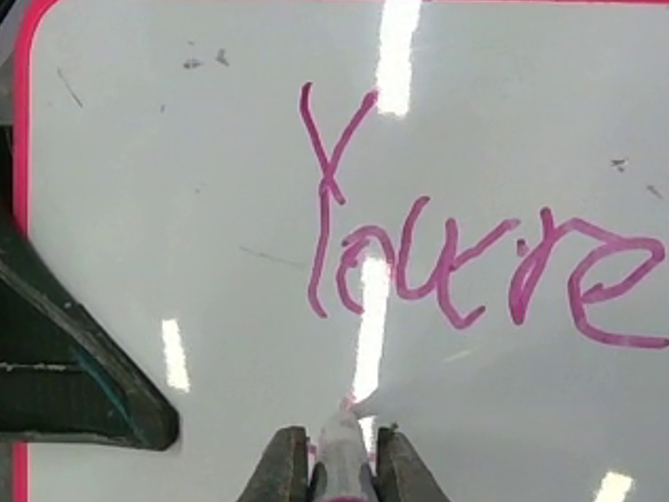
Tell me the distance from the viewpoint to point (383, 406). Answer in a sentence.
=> That's 217 mm.
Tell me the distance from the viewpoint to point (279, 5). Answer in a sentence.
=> That's 224 mm.
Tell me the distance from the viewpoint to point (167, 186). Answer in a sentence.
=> That's 245 mm.
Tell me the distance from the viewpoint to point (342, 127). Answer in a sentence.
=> That's 219 mm.
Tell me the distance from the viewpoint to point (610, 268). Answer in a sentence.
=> That's 190 mm.
